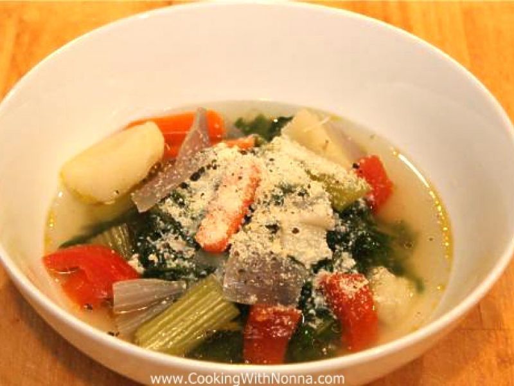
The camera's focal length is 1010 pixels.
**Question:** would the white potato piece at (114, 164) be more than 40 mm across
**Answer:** No.

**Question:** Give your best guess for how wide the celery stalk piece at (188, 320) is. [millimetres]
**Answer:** Around 15 mm.

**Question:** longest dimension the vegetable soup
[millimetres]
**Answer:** Around 140 mm.

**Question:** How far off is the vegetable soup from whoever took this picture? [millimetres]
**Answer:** Around 338 mm.

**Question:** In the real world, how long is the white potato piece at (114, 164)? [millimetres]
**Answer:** Around 39 mm.

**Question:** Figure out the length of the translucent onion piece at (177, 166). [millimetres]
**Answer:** Around 43 mm.

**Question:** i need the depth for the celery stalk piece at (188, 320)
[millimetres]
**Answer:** Around 326 mm.

